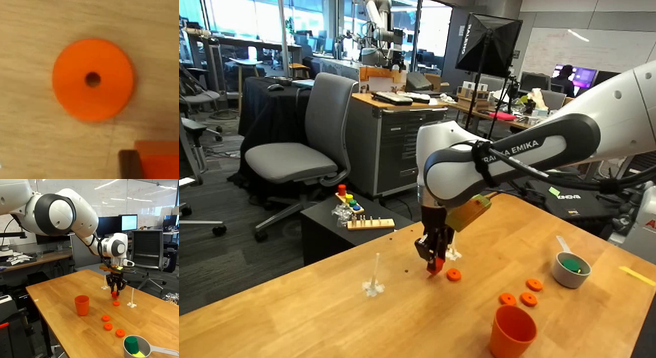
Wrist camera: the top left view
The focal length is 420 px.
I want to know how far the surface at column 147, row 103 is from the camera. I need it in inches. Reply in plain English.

The depth of the surface at column 147, row 103 is 8 in.

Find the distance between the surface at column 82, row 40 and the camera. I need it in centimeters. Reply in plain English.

From where the picture was taken, the surface at column 82, row 40 is about 19 cm away.

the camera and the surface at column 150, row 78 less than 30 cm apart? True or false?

True

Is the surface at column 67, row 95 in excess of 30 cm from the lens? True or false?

False

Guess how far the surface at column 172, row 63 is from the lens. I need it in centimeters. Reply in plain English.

The depth of the surface at column 172, row 63 is 20 cm.

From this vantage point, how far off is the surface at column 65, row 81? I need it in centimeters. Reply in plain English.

From the viewpoint of this photo, the surface at column 65, row 81 is 19 cm away.

